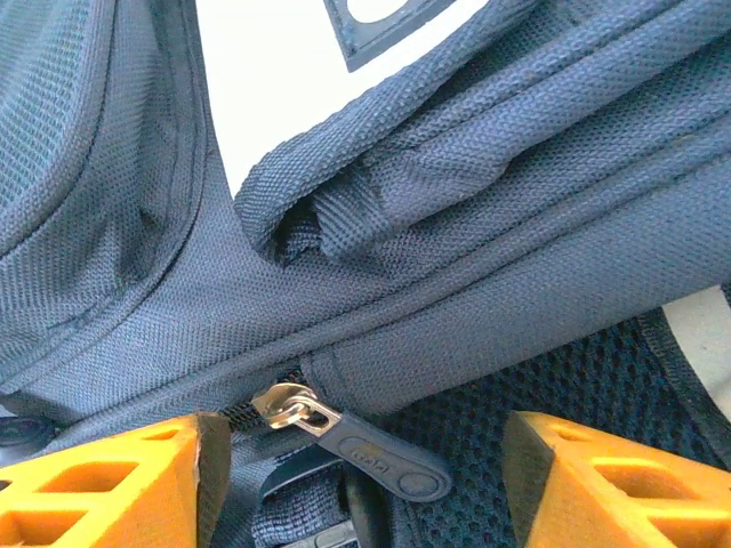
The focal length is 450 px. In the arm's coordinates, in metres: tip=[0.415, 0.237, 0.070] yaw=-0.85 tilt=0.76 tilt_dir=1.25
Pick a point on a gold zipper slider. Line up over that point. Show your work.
Gold zipper slider: at (286, 405)
Going straight down, the gripper lands at: (366, 433)
Offset right in the picture ≈ -0.014 m
Offset up in the picture ≈ 0.005 m
Picture right, in the arm's axes = (cos(yaw), sin(yaw)) = (cos(-0.85), sin(-0.85)) = (0.660, -0.751)
Picture up, in the arm's axes = (-sin(yaw), cos(yaw)) = (0.751, 0.660)
Move = offset right × picture right + offset up × picture up = -0.014 × (0.660, -0.751) + 0.005 × (0.751, 0.660) = (-0.005, 0.014) m
Target = tip + move = (0.415, 0.237) + (-0.005, 0.014) = (0.410, 0.251) m
Distance to move = √((-0.005)² + 0.014²) = 0.015 m
Lined up already (within 0.02 m)? 0.015 < 0.02, so yes
